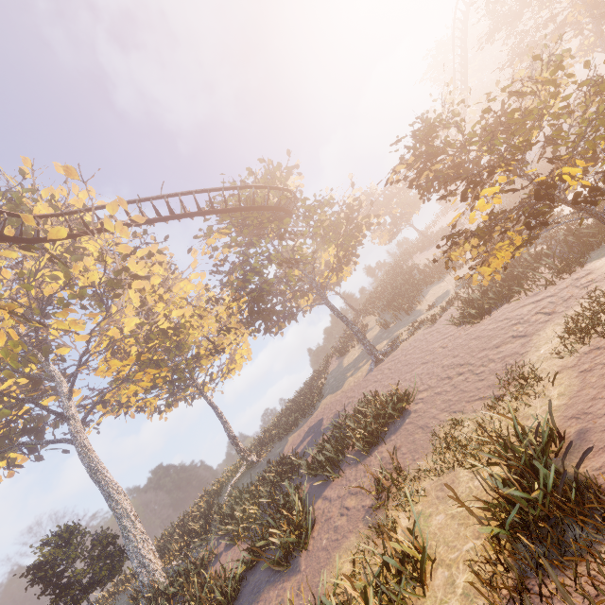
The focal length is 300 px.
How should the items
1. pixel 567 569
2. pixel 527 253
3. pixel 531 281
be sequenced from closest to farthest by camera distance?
pixel 567 569
pixel 531 281
pixel 527 253

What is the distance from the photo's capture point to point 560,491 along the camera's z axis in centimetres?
453

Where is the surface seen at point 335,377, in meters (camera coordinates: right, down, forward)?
(3.28, 7.55, 30.39)

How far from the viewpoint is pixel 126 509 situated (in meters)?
18.8

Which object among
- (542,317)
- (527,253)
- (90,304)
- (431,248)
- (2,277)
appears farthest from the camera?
(431,248)

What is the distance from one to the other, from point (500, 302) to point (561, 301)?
3.68m

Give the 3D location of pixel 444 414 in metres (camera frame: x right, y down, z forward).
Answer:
(4.66, 3.67, 9.91)

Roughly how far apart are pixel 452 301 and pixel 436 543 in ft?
56.3

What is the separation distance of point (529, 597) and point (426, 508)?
3835 millimetres

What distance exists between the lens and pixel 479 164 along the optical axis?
31.6 ft

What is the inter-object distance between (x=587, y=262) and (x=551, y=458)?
914 cm

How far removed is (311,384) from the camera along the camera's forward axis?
3372cm

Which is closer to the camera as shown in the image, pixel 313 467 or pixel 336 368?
pixel 313 467

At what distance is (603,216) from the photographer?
737cm

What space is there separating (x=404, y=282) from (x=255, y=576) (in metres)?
32.1

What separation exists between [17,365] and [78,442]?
22.8 feet

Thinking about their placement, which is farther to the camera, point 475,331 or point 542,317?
point 475,331

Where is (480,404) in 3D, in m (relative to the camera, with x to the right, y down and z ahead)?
(5.69, 3.25, 9.66)

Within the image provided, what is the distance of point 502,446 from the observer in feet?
23.0

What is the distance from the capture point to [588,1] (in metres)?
18.1

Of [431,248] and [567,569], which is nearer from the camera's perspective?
[567,569]

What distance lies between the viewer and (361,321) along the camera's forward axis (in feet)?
130

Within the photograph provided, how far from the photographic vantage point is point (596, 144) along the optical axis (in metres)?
5.63
